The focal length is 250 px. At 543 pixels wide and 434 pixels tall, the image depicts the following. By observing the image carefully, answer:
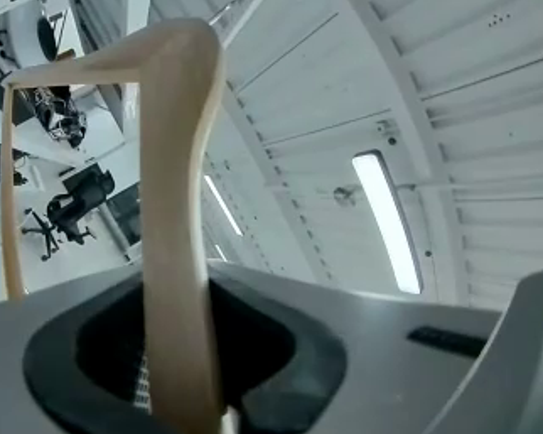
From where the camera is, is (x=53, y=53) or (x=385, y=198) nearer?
(x=53, y=53)

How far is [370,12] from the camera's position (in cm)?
115.2

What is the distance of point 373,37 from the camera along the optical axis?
1173mm

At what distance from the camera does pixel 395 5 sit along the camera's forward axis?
1.122 m

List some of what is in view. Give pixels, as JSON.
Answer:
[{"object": "hanger", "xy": [182, 205]}]

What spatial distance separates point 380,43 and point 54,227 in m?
3.473

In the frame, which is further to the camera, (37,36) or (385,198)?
(385,198)

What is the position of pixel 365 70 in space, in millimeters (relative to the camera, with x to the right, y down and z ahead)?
(672, -901, 1547)

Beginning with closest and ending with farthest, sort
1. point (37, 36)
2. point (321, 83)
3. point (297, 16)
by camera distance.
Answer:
point (37, 36), point (297, 16), point (321, 83)

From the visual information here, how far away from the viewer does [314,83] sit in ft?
6.222

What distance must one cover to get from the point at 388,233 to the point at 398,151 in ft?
1.824

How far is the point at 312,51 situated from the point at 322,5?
1.174 ft

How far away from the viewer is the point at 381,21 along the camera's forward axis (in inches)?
48.45

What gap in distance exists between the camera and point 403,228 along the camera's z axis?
1.689 metres

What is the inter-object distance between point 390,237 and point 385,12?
4.499ft

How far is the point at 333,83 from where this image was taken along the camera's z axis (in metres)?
1.785

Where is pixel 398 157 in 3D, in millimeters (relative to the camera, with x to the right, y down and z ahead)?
(919, -371, 1834)

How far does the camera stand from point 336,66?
1.670m
